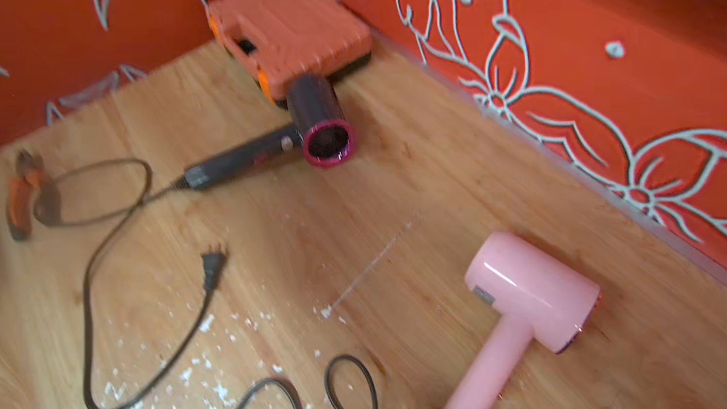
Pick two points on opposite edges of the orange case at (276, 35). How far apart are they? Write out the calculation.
Actual span: about 19.5 cm
Edges: (235, 57), (337, 3)
Span in the image = sqrt((337 - 235)^2 + (57 - 3)^2) = 115 px
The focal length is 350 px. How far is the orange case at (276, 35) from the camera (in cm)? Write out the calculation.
Distance from the camera = focal length * actual span / span in the image = 350 * 19.5 / 115 = 59.3 cm
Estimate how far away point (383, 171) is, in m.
0.496
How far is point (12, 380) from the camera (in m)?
0.390
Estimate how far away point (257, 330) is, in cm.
39.9
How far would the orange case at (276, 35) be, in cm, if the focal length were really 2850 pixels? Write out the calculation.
Distance from the camera = focal length * actual span / span in the image = 2850 * 19.5 / 115 = 483.3 cm
